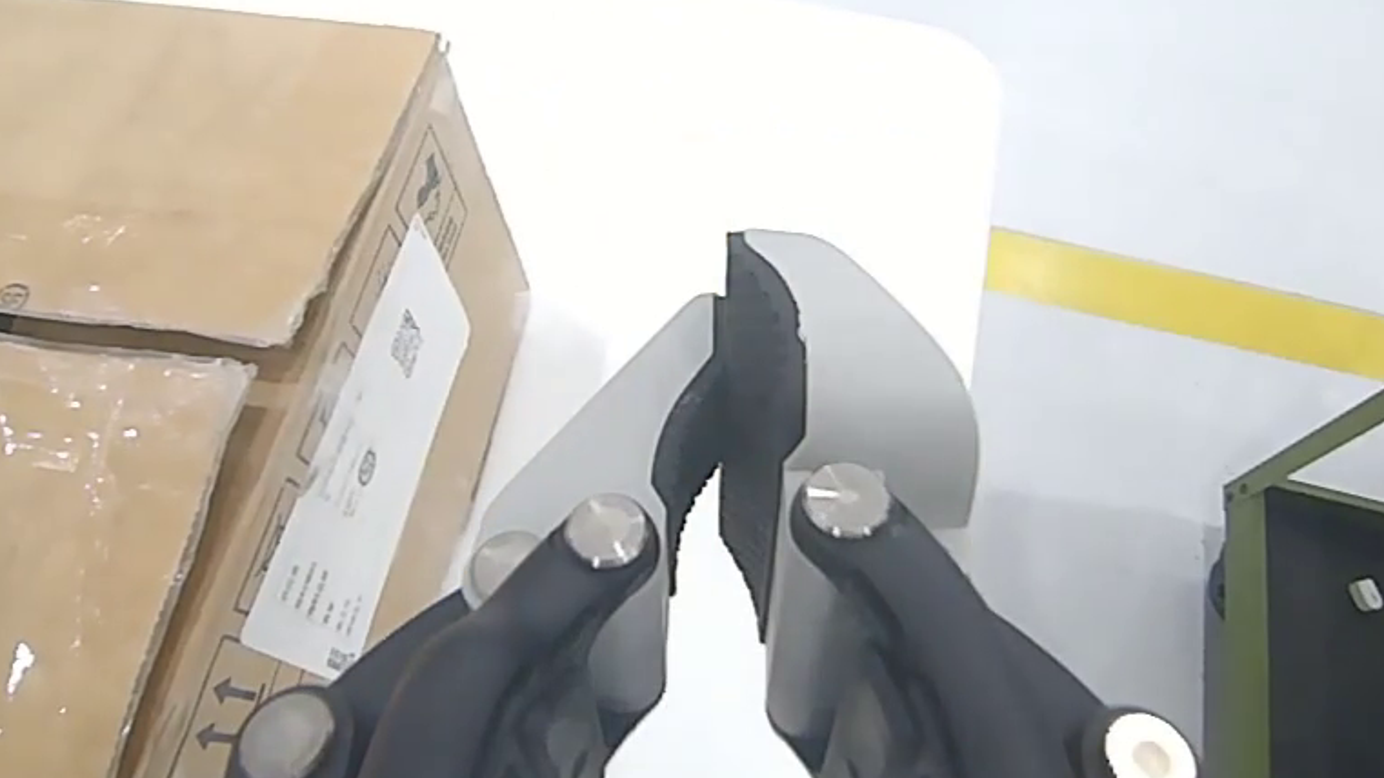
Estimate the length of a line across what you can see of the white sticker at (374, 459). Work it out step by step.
True size ≈ 12.8 cm
Endpoints: (292, 664), (449, 276)
Size in pixels = √((449 - 292)² + (664 - 276)²) = 419 px
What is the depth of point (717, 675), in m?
0.337
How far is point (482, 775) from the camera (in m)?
0.065
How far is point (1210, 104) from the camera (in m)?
1.295
